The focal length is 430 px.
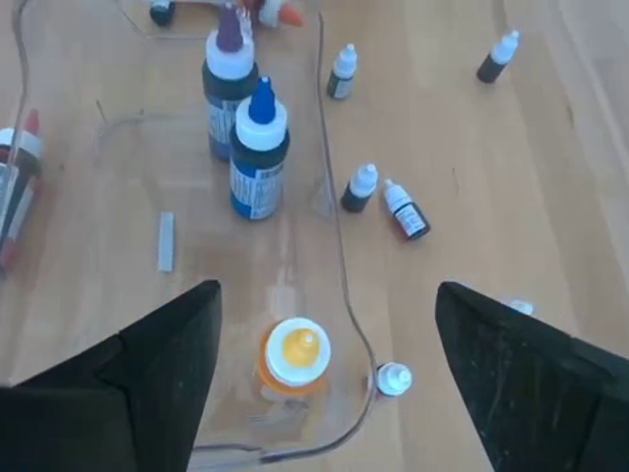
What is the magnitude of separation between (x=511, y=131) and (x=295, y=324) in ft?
0.978

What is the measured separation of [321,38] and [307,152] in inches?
5.08

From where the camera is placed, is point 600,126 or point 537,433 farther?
point 600,126

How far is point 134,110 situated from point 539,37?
0.398 metres

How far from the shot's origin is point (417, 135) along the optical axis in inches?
14.32

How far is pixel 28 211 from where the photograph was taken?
276 millimetres

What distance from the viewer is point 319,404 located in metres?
0.265

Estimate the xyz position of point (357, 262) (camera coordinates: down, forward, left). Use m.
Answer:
(0.019, 0.308, -0.030)

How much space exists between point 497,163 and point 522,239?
69mm

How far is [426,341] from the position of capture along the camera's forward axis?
11.51 inches

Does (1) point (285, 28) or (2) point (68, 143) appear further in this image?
(1) point (285, 28)

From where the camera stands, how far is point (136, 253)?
284 millimetres

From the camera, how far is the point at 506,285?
0.319 m

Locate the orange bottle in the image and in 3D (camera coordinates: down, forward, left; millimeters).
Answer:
(295, 357), at (50, 174, 8)

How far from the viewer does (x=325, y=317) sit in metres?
0.288

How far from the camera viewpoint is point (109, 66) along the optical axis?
34.4 centimetres

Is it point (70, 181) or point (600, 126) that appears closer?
point (70, 181)

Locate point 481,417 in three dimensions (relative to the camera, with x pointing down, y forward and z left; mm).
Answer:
(37, 88, -34)
